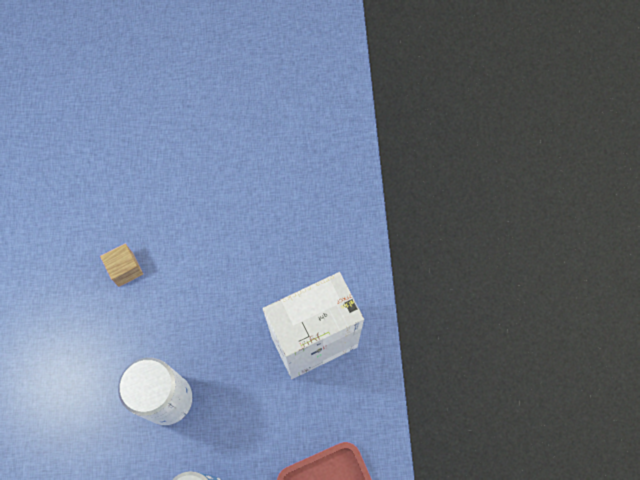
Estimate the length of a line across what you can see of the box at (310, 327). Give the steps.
Real size ≈ 10.2 cm
Edges: (275, 344), (356, 306)
Size in pixels = √((356 − 275)² + (344 − 306)²) = 89 px
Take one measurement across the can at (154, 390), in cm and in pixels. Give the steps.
Real size ≈ 6.1 cm
Edges: (142, 416), (167, 366)
Size in pixels = √((167 − 142)² + (416 − 366)²) = 56 px
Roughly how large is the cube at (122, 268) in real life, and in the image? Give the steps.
Real size ≈ 5.0 cm
Edges: (113, 249), (129, 281)
Size in pixels = √((129 − 113)² + (281 − 249)²) = 36 px
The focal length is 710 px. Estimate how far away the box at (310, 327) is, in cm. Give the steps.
Distance from the camera = focal length × real size ÷ size in pixels = 710 × 10.2 ÷ 89 = 81.4 cm
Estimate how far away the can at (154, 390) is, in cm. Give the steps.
Distance from the camera = focal length × real size ÷ size in pixels = 710 × 6.1 ÷ 56 = 77.3 cm
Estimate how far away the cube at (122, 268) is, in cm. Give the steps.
Distance from the camera = focal length × real size ÷ size in pixels = 710 × 5.0 ÷ 36 = 98.6 cm
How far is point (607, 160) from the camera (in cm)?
180.3
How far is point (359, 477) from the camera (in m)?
0.89
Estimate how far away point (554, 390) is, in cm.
160.8
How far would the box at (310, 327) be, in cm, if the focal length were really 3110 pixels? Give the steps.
Distance from the camera = focal length × real size ÷ size in pixels = 3110 × 10.2 ÷ 89 = 356.4 cm
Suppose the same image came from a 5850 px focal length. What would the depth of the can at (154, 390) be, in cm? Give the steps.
Distance from the camera = focal length × real size ÷ size in pixels = 5850 × 6.1 ÷ 56 = 637.2 cm
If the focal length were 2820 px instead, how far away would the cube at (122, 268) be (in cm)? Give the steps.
Distance from the camera = focal length × real size ÷ size in pixels = 2820 × 5.0 ÷ 36 = 391.7 cm
